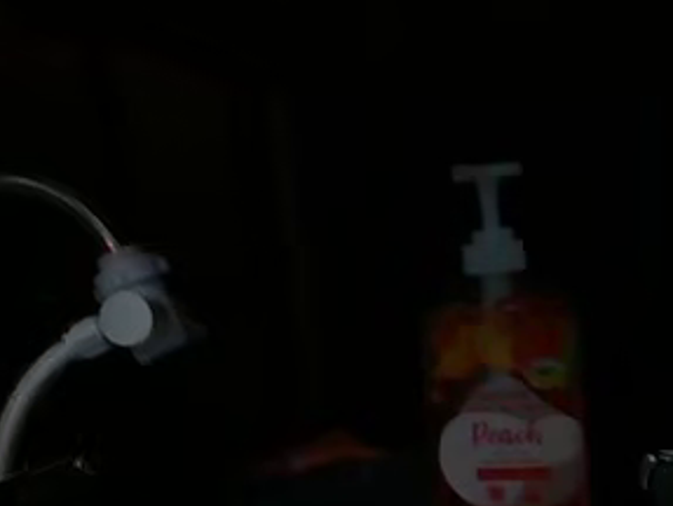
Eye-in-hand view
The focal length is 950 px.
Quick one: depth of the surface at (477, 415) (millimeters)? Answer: 491
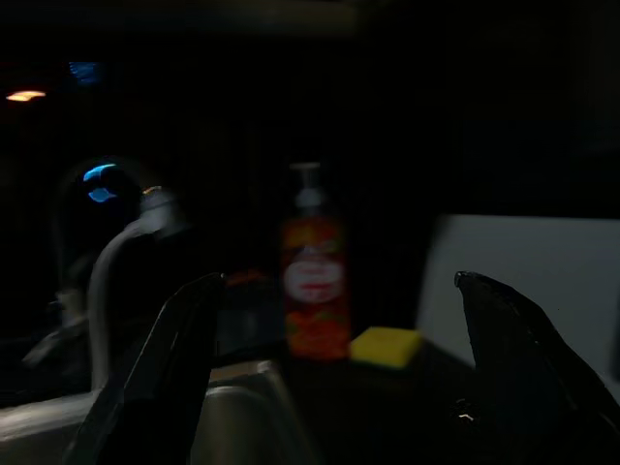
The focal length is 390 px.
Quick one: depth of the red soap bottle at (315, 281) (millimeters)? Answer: 504
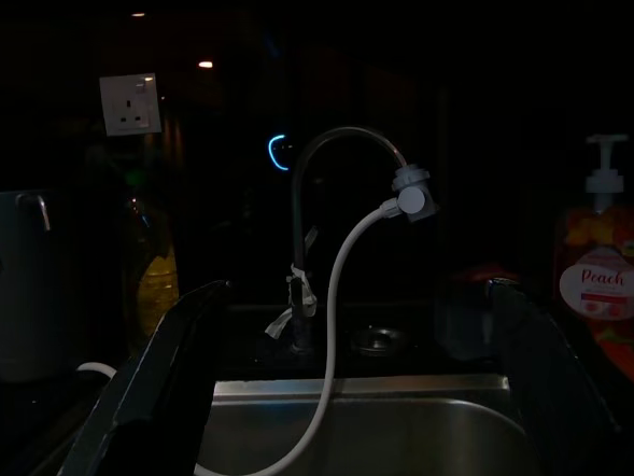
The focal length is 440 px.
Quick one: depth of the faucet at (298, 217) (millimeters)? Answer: 540
